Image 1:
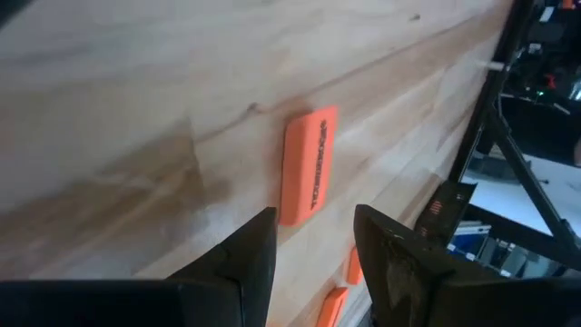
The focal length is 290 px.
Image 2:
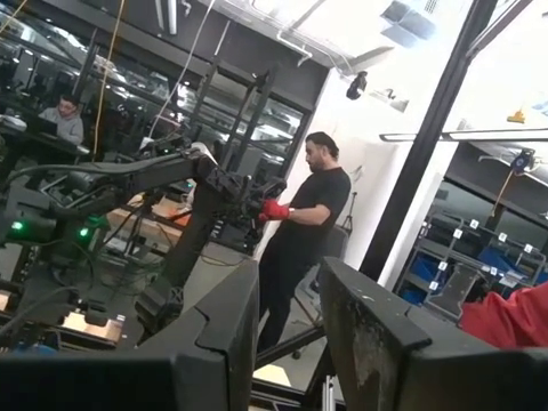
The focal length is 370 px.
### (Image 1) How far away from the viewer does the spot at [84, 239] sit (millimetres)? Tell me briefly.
About 68mm from the camera.

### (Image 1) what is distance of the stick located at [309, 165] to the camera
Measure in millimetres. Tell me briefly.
116mm.

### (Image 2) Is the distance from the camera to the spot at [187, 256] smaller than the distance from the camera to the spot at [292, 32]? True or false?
true

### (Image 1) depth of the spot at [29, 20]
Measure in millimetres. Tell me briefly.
Looks like 47mm.

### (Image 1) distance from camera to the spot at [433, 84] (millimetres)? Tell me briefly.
It's 249mm away.

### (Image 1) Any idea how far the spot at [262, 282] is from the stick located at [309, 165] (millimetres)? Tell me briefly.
Close to 52mm.

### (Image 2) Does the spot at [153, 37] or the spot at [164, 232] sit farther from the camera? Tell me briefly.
The spot at [153, 37] is further.

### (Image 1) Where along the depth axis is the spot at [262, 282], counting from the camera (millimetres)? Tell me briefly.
Roughly 77mm.

